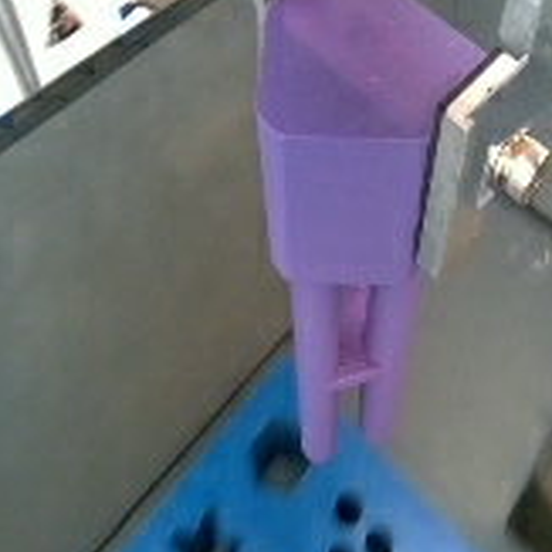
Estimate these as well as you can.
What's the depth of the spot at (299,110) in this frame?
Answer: About 5.3 inches
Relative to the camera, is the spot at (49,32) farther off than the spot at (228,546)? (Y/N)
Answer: Y
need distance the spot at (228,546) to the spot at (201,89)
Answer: About 10.1 inches
